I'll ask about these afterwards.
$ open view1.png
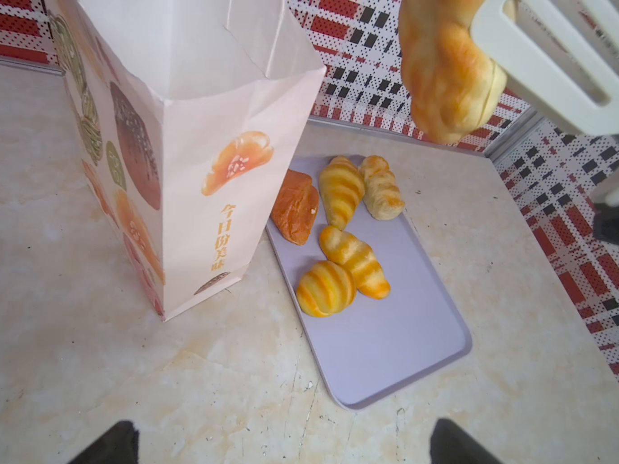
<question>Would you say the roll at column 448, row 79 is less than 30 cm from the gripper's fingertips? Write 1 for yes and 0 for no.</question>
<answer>1</answer>
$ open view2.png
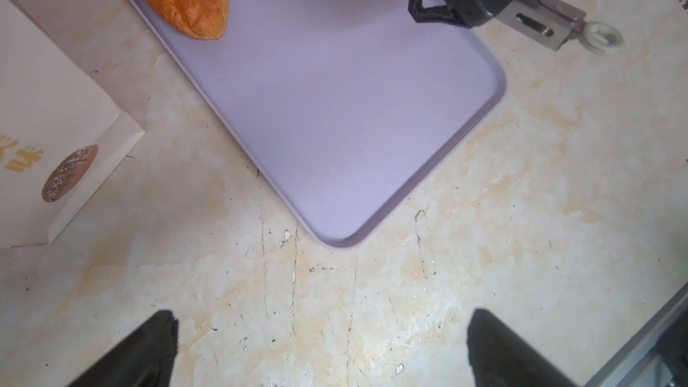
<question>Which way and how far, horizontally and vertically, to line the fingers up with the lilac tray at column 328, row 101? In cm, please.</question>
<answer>1 cm right; 0 cm up</answer>
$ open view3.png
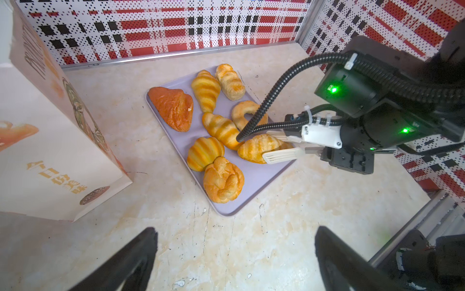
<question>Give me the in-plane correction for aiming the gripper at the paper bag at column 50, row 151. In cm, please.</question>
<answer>20 cm left; 0 cm up</answer>
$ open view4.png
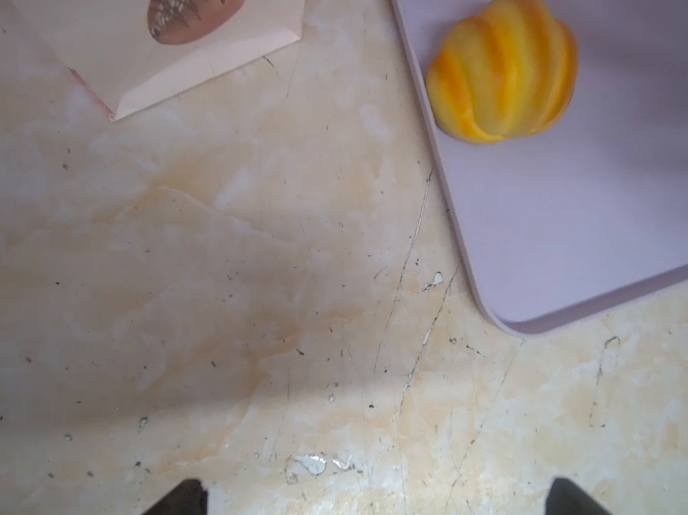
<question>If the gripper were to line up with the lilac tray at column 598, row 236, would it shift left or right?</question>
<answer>right</answer>
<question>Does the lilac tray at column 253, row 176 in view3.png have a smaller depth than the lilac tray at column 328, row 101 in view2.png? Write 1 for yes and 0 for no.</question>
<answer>0</answer>
